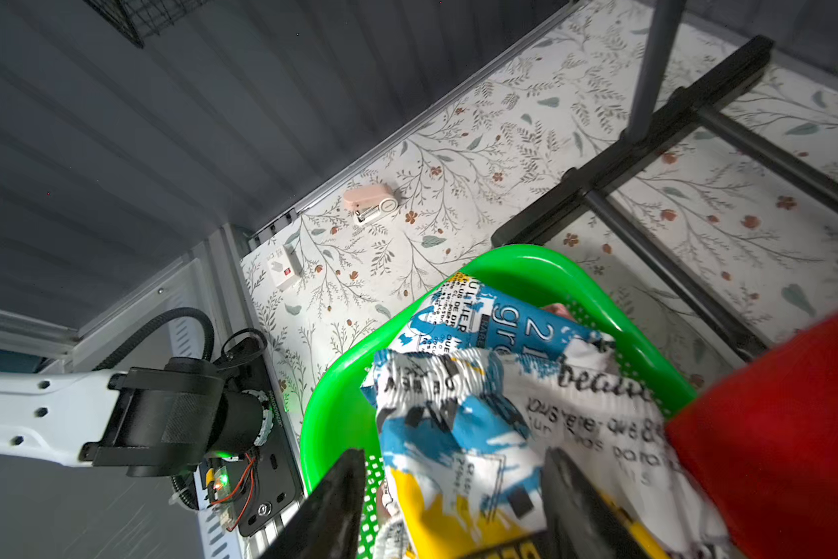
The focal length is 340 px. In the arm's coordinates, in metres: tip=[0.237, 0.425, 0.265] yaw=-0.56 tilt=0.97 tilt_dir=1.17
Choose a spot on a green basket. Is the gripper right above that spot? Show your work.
Green basket: at (524, 270)
Going straight down, the gripper lands at: (490, 468)
Offset right in the image ≈ 0.020 m
Offset up in the image ≈ 0.142 m
Image right, in the arm's axes = (cos(yaw), sin(yaw)) = (cos(-0.56), sin(-0.56)) = (0.847, -0.531)
Image up, in the arm's axes = (-sin(yaw), cos(yaw)) = (0.531, 0.847)
Move = offset right × image right + offset up × image up = 0.020 × (0.847, -0.531) + 0.142 × (0.531, 0.847) = (0.092, 0.110) m
Target = tip + move = (0.237, 0.425) + (0.092, 0.110) = (0.329, 0.535) m
Length of the move = √(0.092² + 0.110²) = 0.143 m
Lined up (within 0.02 m)? 0.143 ≥ 0.02, so no
